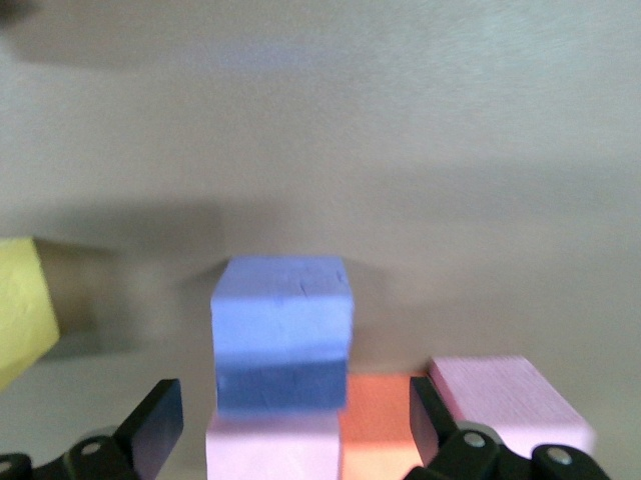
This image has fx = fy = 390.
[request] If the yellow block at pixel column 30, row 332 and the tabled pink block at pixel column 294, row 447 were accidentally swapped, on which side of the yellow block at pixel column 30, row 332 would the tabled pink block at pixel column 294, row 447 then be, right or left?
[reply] Left
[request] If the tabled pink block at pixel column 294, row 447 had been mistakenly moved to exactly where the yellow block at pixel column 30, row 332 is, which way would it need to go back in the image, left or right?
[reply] Right
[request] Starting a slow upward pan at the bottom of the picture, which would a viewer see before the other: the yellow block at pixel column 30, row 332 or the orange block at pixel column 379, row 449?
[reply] The orange block
